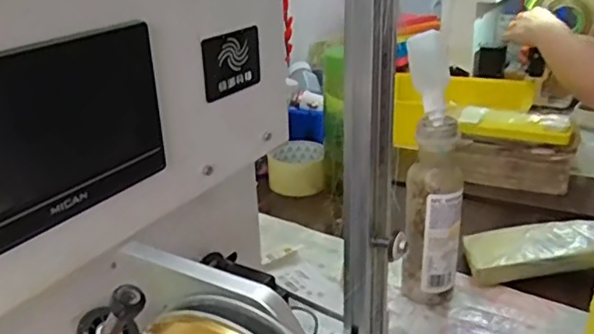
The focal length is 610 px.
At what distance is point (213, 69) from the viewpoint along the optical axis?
0.383m

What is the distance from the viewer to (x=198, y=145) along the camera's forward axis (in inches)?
15.24

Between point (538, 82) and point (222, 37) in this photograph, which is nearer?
point (222, 37)

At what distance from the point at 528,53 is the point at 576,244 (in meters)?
0.519

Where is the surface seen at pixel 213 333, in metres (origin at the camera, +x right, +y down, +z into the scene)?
(-0.035, 0.069, 0.255)

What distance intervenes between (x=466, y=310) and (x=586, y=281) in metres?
0.115

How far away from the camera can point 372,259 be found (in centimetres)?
43.6

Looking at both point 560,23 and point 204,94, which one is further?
point 560,23

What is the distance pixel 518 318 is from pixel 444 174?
0.153m

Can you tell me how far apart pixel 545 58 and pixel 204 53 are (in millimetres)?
758

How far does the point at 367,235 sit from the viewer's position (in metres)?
0.428

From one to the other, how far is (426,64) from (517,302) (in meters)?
0.236

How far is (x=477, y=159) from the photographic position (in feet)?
2.596

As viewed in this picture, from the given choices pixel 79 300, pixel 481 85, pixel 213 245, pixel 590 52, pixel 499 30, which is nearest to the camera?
pixel 79 300

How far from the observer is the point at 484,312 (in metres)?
0.567

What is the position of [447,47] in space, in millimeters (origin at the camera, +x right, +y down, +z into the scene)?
(264, -210, 1071)

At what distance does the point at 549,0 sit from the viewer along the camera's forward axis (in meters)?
1.070

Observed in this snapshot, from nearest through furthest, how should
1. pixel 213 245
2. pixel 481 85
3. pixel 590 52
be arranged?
pixel 213 245, pixel 590 52, pixel 481 85

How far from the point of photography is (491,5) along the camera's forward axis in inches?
41.07

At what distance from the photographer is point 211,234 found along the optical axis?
503 mm

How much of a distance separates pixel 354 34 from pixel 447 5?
0.759m

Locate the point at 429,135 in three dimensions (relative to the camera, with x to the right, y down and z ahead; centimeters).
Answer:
(11.7, -2.8, 53.8)

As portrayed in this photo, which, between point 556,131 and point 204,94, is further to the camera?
point 556,131
